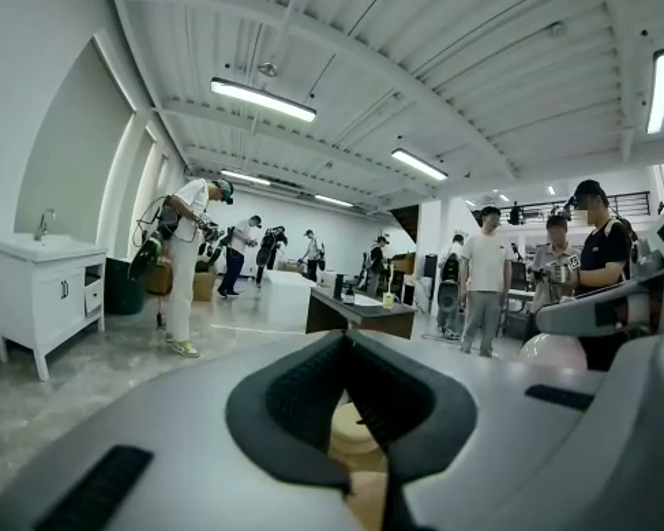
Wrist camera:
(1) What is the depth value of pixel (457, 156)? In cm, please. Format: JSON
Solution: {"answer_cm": 270.2}
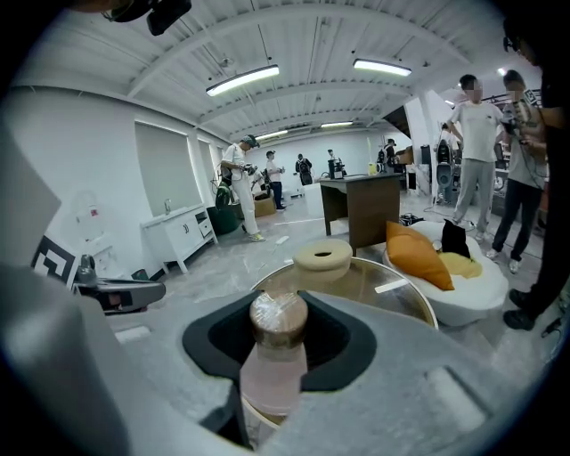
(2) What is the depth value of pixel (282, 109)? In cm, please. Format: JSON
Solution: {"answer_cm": 314.5}
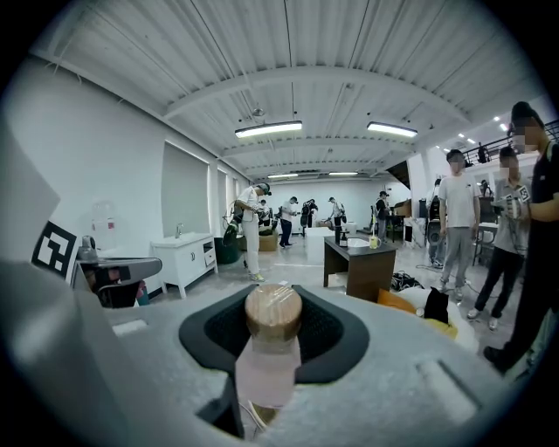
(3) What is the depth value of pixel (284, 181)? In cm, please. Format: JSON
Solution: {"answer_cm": 512.2}
